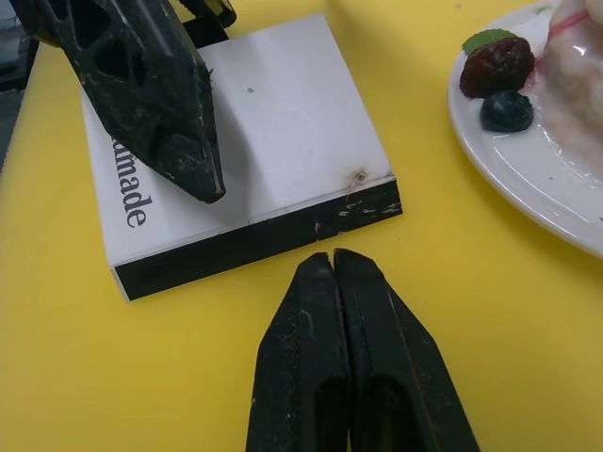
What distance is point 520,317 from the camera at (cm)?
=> It's roughly 9.2 cm from the lens.
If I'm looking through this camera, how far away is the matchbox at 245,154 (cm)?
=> Roughly 11.2 cm.
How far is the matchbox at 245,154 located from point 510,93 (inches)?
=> About 3.3 in.
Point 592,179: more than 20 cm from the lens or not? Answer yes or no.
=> No
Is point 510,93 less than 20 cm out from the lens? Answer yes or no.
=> Yes
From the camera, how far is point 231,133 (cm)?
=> 11.5 cm, roughly.
